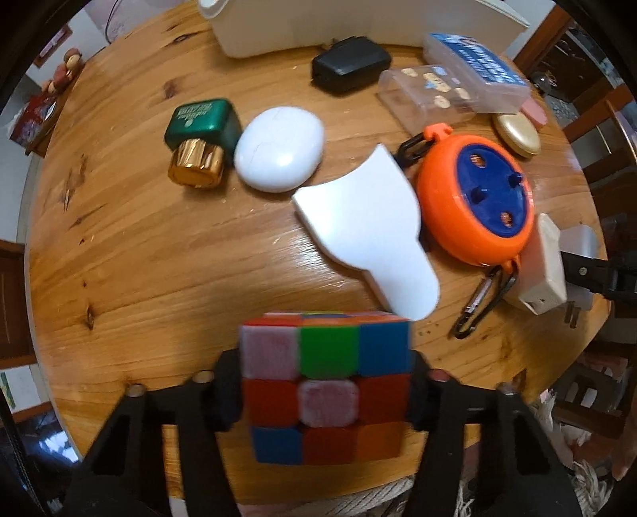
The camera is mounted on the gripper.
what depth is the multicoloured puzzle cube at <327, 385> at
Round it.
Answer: The depth is 7 centimetres.
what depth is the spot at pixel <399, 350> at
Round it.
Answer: The depth is 7 centimetres.
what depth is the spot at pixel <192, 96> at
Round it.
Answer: The depth is 14 centimetres.
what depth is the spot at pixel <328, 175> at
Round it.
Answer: The depth is 13 centimetres.
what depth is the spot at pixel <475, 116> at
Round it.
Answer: The depth is 14 centimetres.
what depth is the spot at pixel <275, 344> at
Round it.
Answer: The depth is 7 centimetres.
